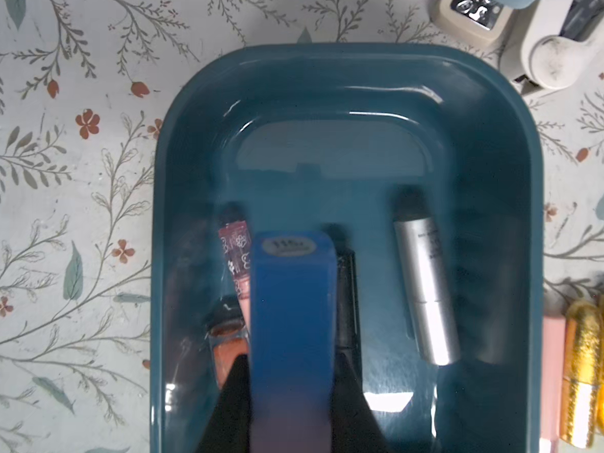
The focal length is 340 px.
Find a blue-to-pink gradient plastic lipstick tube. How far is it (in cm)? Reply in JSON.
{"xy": [293, 294], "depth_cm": 7.4}
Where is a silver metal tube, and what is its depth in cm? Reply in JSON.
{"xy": [428, 290], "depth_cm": 18.6}
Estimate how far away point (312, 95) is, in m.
0.194
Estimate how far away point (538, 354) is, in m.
0.141
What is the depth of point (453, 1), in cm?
19.4
